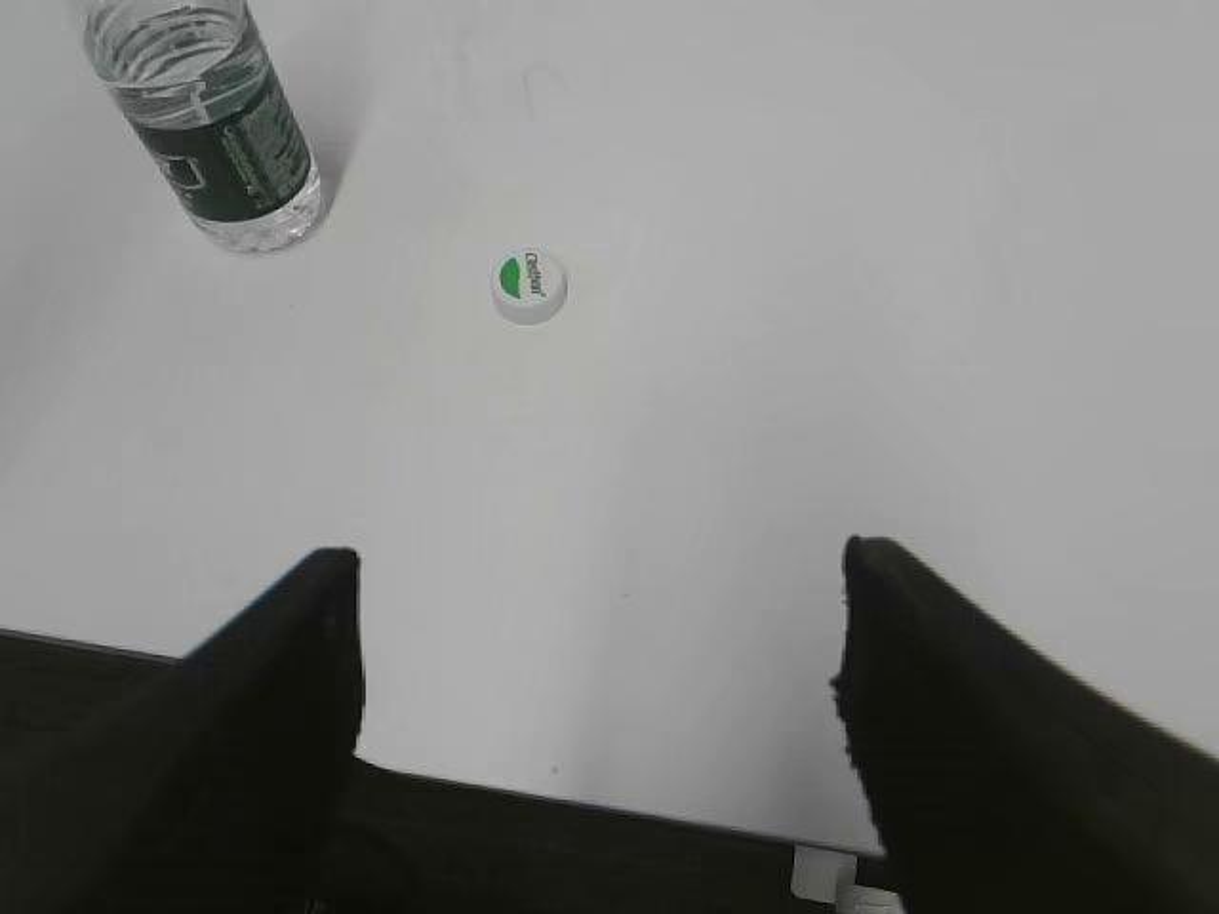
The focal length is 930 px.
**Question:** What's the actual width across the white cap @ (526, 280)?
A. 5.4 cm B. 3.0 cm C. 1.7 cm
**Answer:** B.

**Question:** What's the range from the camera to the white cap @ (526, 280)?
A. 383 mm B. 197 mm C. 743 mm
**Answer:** A.

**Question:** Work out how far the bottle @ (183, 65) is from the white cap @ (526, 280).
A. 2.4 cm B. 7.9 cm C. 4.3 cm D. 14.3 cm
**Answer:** D.

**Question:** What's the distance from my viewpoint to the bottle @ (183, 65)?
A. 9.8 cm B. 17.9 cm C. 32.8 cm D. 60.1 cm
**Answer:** C.

